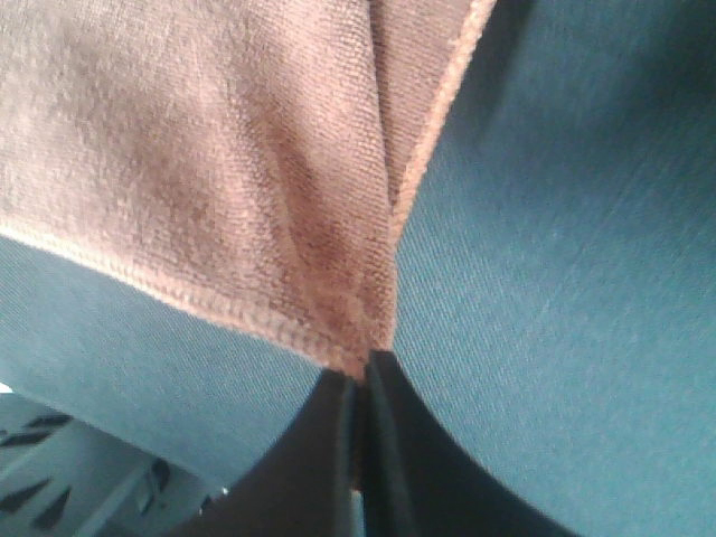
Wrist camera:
How far back from the lens is point (x=76, y=363) (cm)? Just the number. -> 28.0
Find the depth of point (x=188, y=389). Give it in cm. Just the number. -> 27.4
How much distance separates the camera from point (x=690, y=44) (cm)? Just the number. -> 15.5
Depth-wise, point (x=499, y=471) or point (x=609, y=285): which comes first? -> point (x=609, y=285)
Tell me how far into the scene point (x=618, y=208) sits, measured from the camera. Give it in cm. Just the number. -> 18.7
Distance of point (x=228, y=359) from the lens (cm)? Just the number. -> 25.9
If I drew a straight line from point (x=609, y=285) to point (x=228, y=359), how long would it be (cm)? Just the number. -> 16.5
What distance is there between point (x=690, y=44) and point (x=188, y=389) (cm)? Just the number. -> 24.5
